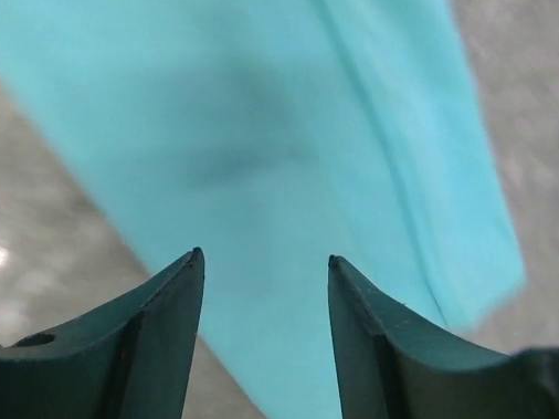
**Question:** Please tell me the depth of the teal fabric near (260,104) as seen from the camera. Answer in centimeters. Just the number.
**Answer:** 23.5

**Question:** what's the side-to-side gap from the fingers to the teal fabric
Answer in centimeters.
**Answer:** left by 0.8

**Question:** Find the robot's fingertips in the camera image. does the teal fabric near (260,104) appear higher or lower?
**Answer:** higher

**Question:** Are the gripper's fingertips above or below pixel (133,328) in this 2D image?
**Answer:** above

